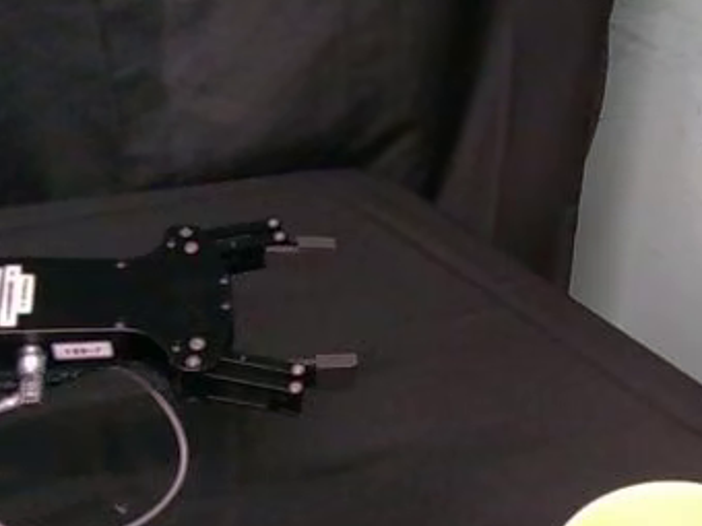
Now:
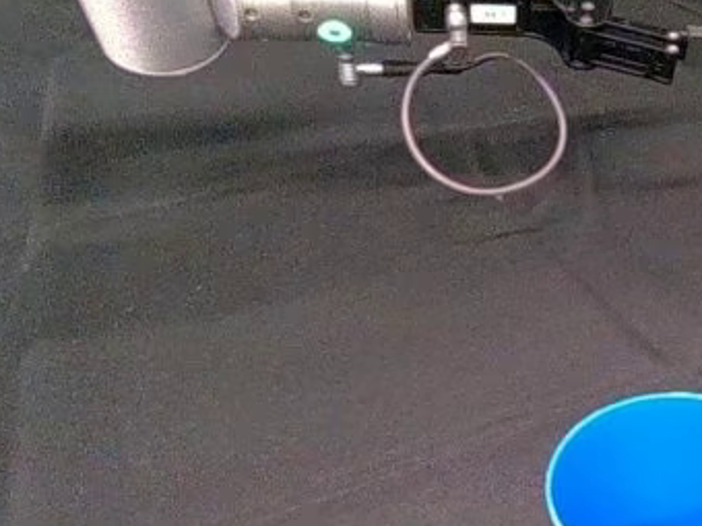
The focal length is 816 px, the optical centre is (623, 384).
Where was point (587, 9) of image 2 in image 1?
[196, 348]
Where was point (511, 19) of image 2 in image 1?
[107, 353]
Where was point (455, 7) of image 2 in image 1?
[30, 349]
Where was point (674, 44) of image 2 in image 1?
[298, 380]
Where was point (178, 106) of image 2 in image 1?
out of view
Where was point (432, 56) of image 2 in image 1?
out of view
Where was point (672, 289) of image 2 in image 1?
out of view
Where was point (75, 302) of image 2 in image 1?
out of view
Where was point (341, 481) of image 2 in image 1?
out of view
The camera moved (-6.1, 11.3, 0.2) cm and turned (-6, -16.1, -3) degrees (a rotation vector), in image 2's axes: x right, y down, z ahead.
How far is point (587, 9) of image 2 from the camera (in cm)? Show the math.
In image 1: (196, 348)
Lens distortion: small
With the camera's turn undone = (196, 348) rotated by (6, 16.1, 3) degrees = (458, 254)
Disparity in y = 254 − 9 = 245 px
Pixels from centre = 254 − 384 = -130 px
Depth = (focal length × move down − pixels from centre × move ahead) / disparity = (816 × 11.3 − (-130) × 0.2) / 245 = (9220.8 − (-26)) / 245 = 9246.8 / 245 = 37.7 cm
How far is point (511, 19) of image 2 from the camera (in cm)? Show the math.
In image 1: (107, 353)
Lens distortion: small
With the camera's turn undone = (107, 353) rotated by (6, 16.1, 3) degrees = (386, 257)
Disparity in y = 257 − 19 = 238 px
Pixels from centre = 257 − 384 = -127 px
Depth = (focal length × move down − pixels from centre × move ahead) / disparity = (816 × 11.3 − (-127) × 0.2) / 238 = (9220.8 − (-25.4)) / 238 = 9246.2 / 238 = 38.8 cm
